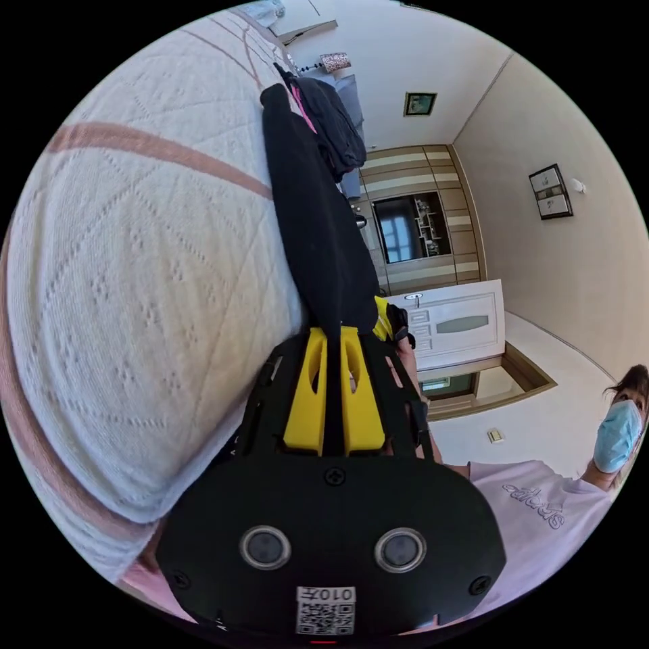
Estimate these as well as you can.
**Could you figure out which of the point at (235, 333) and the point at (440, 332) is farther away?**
The point at (440, 332)

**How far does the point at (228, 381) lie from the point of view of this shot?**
0.08 metres

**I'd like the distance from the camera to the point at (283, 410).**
0.07 metres

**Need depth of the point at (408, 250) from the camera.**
3.07 metres

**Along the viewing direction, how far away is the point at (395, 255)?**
3.14 metres

